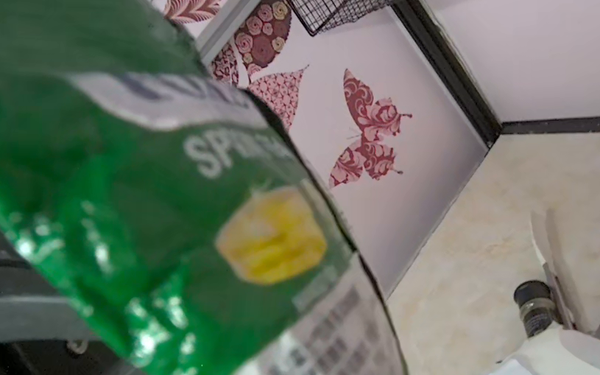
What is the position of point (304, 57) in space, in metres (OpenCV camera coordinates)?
(0.009, -0.180, 0.773)

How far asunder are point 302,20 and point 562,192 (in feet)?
1.413

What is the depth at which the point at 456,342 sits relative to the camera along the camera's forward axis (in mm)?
622

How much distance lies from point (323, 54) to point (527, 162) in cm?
35.3

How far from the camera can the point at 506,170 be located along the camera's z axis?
785 millimetres

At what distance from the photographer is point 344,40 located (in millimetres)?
799

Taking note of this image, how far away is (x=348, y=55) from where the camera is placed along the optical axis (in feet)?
2.633

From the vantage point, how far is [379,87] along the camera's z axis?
83.0cm

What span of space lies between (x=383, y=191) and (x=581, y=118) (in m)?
0.323

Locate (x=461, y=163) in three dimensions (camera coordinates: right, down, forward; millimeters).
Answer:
(299, -38, 907)

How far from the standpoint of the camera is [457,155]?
90.2 cm

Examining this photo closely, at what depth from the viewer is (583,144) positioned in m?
0.698

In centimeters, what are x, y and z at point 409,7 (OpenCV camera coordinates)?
(17.7, -26.3, 81.0)

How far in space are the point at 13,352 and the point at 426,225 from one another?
823 mm

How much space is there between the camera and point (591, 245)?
1.879ft

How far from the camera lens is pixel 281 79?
76.2 centimetres

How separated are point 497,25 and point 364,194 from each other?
31.3 cm
